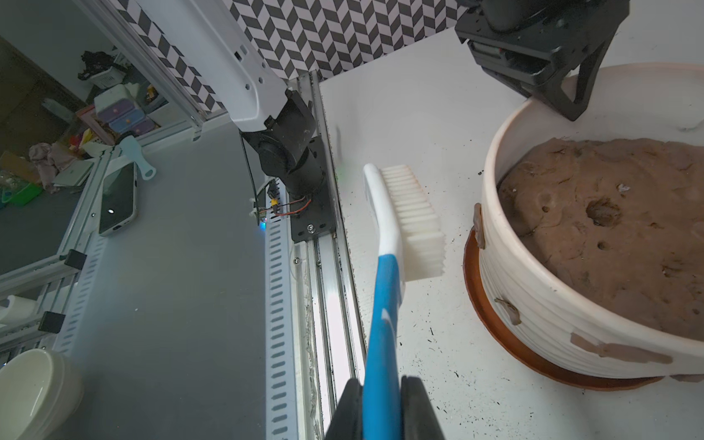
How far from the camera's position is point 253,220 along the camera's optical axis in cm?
46.0

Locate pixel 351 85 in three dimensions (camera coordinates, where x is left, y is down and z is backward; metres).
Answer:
(0.000, -0.248, -0.559)

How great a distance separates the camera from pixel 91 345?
0.43 metres

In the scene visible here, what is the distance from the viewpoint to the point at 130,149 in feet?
2.02

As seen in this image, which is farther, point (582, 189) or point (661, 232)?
point (582, 189)

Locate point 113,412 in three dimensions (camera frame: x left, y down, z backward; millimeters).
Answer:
(311, 234, -373)

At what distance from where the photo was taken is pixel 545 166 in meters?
0.25

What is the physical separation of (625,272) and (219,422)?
41.9 cm

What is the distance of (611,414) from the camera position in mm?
242

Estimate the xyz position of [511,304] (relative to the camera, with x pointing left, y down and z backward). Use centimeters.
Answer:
(-12.3, 6.1, -21.3)

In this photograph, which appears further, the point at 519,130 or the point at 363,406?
the point at 519,130

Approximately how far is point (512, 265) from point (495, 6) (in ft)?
0.51

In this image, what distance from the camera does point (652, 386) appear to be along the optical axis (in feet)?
0.80

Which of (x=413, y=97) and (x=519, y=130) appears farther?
(x=413, y=97)

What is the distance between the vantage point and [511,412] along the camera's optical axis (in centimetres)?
26.1

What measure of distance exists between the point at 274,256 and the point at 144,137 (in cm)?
49.6

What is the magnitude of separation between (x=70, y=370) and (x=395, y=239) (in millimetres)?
493

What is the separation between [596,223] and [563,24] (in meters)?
0.14

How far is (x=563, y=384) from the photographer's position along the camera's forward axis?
0.855 ft

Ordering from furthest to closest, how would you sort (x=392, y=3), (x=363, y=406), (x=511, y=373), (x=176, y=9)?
(x=392, y=3) > (x=511, y=373) > (x=176, y=9) > (x=363, y=406)

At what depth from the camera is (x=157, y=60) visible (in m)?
0.52

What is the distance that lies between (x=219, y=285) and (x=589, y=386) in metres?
0.45

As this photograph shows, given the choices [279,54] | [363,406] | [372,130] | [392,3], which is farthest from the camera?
[279,54]
